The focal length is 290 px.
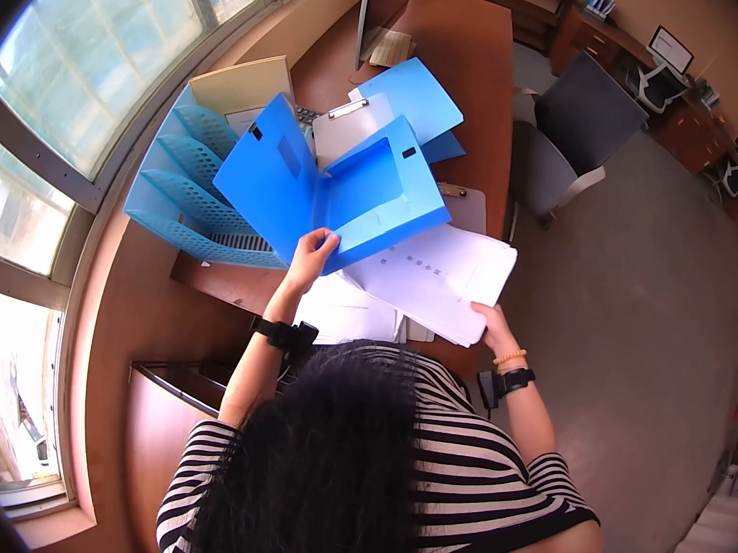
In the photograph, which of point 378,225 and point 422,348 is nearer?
point 378,225

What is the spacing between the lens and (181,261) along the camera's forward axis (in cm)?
68.7

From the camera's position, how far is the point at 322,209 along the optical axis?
0.622 meters

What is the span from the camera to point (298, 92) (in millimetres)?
1059

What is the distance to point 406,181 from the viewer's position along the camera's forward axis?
1.492ft

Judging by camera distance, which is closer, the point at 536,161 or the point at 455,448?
the point at 455,448

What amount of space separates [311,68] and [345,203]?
832mm

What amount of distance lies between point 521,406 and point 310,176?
629 millimetres

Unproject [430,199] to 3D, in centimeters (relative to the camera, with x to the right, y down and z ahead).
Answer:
(9.0, -11.3, 41.5)

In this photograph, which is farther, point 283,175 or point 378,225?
point 283,175

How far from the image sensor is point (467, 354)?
62.8 cm

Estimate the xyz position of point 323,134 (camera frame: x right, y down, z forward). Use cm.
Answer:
(-12.8, -39.2, 73.4)

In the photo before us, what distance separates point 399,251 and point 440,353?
24.4 centimetres

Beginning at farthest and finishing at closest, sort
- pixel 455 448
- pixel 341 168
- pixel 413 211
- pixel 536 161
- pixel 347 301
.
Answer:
pixel 536 161 → pixel 341 168 → pixel 347 301 → pixel 413 211 → pixel 455 448

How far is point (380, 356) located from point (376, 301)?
25.3 centimetres

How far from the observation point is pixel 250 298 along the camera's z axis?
0.665m

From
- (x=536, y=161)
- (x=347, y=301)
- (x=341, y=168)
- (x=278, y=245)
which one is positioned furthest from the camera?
(x=536, y=161)

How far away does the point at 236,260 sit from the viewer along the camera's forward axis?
0.648m

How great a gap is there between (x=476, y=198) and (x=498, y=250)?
213mm

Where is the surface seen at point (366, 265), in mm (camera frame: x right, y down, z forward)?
(-5, -22, 612)

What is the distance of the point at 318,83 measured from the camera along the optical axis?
44.95 inches

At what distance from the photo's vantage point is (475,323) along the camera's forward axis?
49.9 centimetres

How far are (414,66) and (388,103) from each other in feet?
0.480
